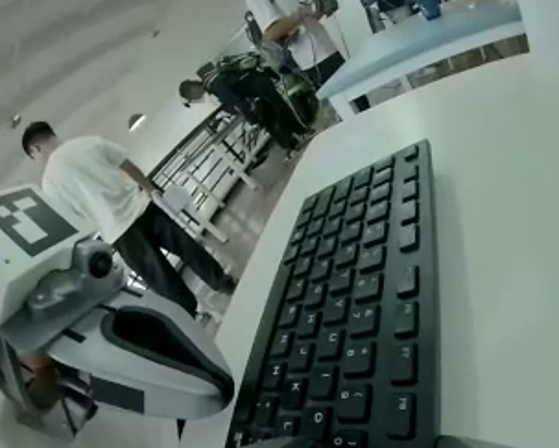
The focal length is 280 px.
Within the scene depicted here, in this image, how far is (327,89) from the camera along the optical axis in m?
0.90

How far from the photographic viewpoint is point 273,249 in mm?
286

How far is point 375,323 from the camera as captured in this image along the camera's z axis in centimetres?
10.6

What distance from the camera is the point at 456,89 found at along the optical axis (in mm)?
273

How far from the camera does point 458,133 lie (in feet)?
0.67

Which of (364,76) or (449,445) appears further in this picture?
(364,76)

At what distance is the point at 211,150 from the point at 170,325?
4.67 m

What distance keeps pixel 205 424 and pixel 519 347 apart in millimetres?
217

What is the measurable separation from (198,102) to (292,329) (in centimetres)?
530.0

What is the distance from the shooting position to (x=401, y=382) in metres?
0.09

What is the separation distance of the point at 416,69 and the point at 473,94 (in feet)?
2.03

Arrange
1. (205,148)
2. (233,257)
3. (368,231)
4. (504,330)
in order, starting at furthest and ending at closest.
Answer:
(205,148) → (233,257) → (368,231) → (504,330)

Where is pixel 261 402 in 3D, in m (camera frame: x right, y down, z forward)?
(-0.014, 0.084, 0.121)

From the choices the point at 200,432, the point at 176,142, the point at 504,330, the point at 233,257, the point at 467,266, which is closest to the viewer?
the point at 504,330

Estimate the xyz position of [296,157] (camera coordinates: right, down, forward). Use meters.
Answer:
(0.182, -0.808, 3.542)

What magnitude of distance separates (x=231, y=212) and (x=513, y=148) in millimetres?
3677

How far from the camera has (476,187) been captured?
148mm

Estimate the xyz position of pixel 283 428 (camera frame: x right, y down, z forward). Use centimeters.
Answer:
(-0.4, 8.9, 10.5)

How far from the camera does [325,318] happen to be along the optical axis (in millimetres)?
125

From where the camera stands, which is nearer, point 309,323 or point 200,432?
point 309,323

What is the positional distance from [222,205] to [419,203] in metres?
4.13

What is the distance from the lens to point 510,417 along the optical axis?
0.06 m

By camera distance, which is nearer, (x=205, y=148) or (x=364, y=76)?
(x=364, y=76)
